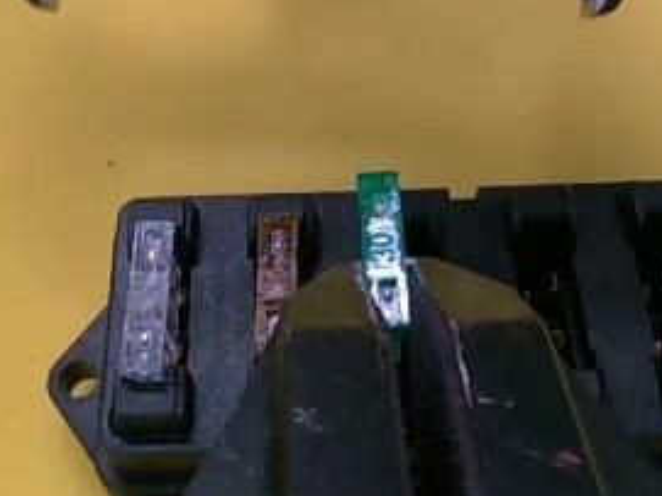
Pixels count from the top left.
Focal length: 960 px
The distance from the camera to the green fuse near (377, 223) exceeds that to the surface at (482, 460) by 4 cm.
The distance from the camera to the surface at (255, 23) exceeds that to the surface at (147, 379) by 7 cm.
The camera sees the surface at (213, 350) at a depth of 11 cm.
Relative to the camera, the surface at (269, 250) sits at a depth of 11 cm.
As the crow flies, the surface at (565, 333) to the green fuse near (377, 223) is 3 cm.
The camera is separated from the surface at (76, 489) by 13 cm.
